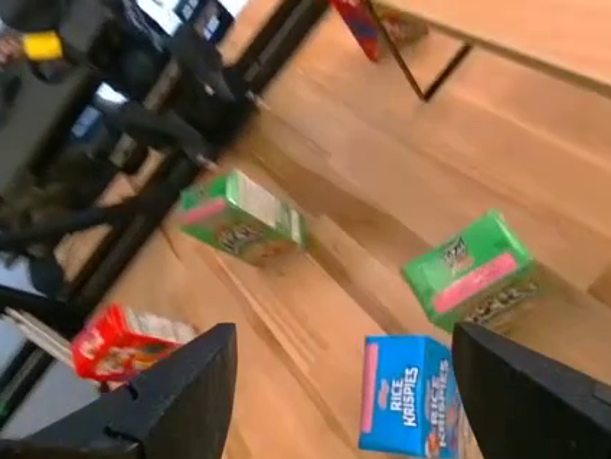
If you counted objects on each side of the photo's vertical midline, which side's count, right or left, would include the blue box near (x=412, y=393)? Right
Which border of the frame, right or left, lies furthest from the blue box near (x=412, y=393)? Left
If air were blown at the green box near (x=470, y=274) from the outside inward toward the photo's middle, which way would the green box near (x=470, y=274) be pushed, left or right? Left
